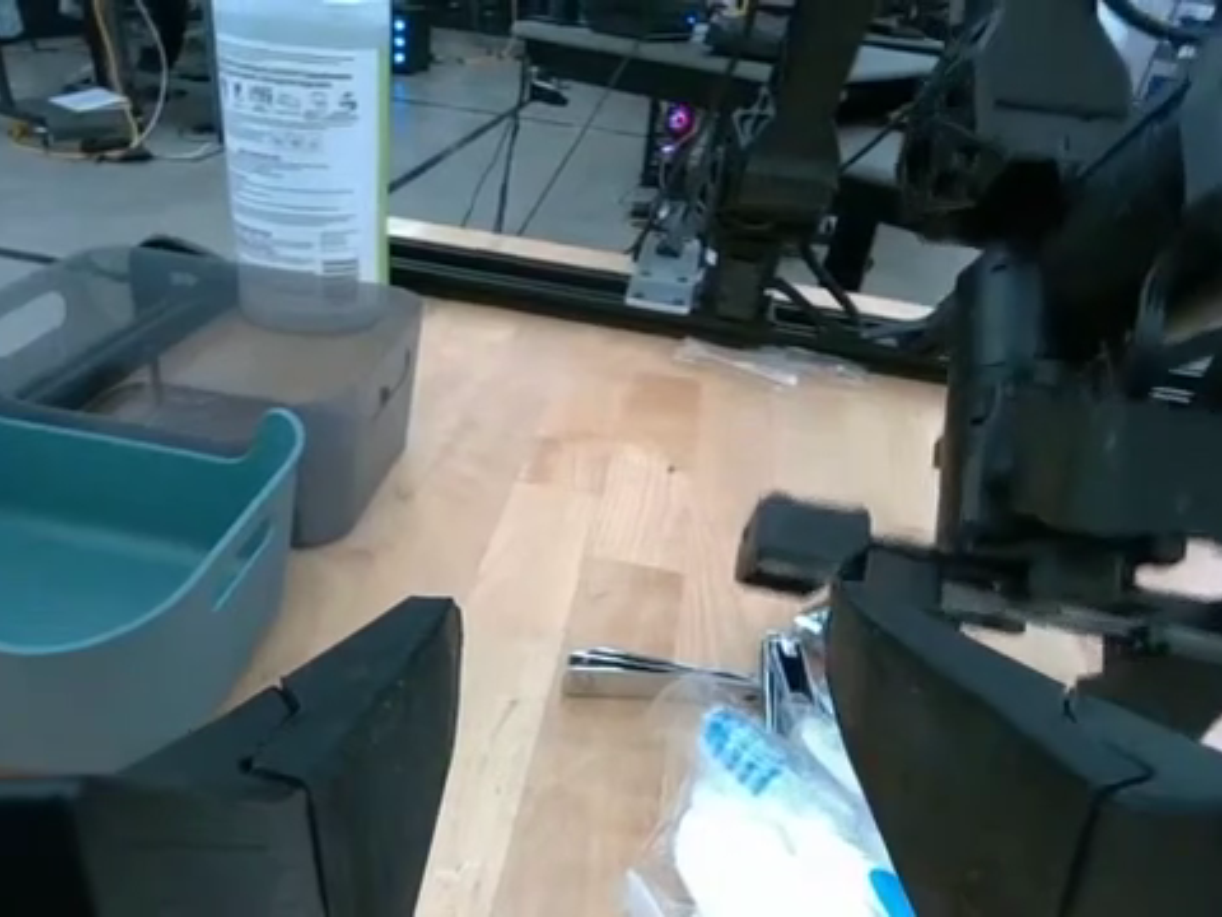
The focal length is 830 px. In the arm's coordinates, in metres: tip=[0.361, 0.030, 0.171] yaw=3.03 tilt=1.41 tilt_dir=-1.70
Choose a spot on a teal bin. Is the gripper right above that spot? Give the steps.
Teal bin: pixel (16, 574)
Where the gripper would land: below the picture
Gap right in the picture ~ -0.227 m
Gap up in the picture ~ 0.190 m
Picture right, in the arm's axes = (cos(yaw), sin(yaw)) = (cos(3.03), sin(3.03)) = (-0.994, 0.111)
Picture up, in the arm's axes = (-sin(yaw), cos(yaw)) = (-0.111, -0.994)
Move = gap right * picture right + gap up * picture up = -0.227 * (-0.994, 0.111) + 0.190 * (-0.111, -0.994) = (0.205, -0.214) m
Goal = tip + move = (0.361, 0.030) + (0.205, -0.214) = (0.566, -0.184) m
Distance to move = sqrt(0.205**2 + (-0.214)**2) = 0.296 m
Lined up (within 0.02 m)? 0.296 >= 0.02, so no
